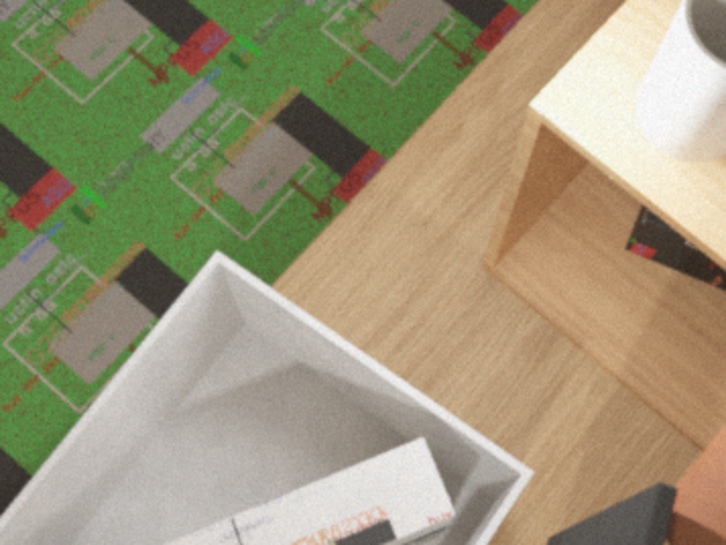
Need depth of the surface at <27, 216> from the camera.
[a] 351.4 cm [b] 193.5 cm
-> b
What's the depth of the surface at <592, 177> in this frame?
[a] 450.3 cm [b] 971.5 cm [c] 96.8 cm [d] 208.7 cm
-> c
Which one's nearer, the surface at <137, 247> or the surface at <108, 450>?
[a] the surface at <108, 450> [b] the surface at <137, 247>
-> a
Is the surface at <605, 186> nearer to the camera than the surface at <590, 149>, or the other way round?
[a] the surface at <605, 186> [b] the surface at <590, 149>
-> b
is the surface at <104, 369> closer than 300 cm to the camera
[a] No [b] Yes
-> b
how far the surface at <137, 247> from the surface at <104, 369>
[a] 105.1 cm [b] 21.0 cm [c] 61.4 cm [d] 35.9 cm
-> b
